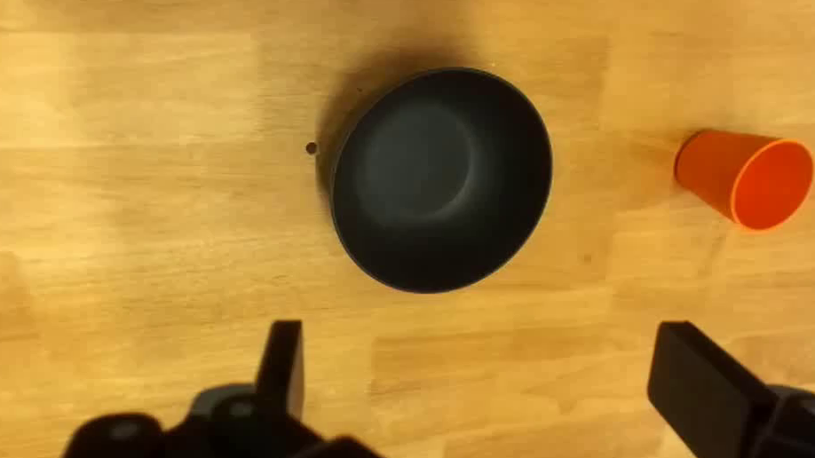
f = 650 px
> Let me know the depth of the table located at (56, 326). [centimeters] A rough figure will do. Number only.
53
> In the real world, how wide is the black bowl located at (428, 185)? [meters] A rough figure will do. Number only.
0.17
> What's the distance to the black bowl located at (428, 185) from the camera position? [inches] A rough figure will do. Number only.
21
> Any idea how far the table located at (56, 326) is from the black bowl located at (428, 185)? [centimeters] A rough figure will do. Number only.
33
